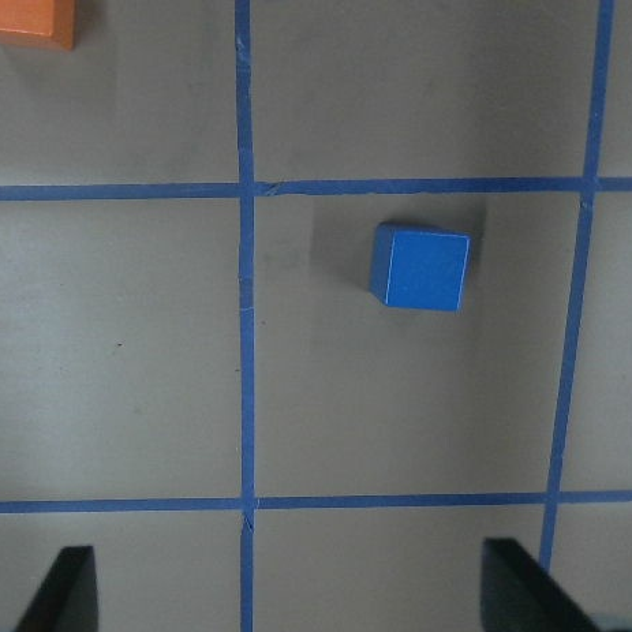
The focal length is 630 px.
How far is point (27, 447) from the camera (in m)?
0.48
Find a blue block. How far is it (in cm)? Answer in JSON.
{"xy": [418, 265], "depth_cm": 40.3}
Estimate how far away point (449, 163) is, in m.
0.44
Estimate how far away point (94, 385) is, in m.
0.47
